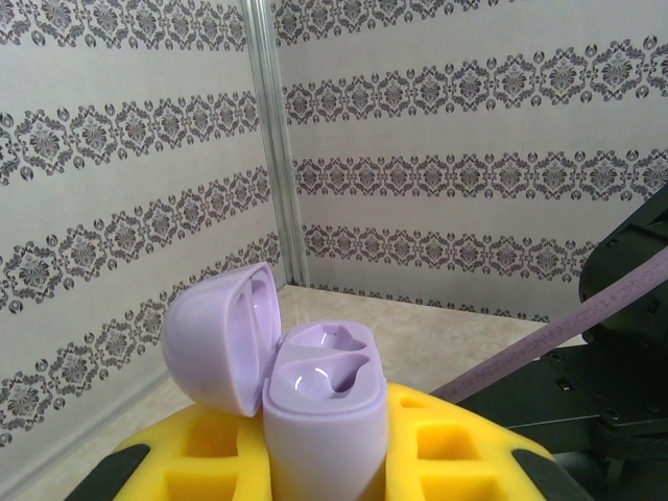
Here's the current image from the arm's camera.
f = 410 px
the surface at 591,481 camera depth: 16.6 centimeters
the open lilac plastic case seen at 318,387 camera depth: 6.8 centimeters
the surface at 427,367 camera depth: 54.4 centimeters
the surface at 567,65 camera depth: 53.3 centimeters
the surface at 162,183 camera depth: 59.6 centimeters
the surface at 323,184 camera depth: 78.7 centimeters
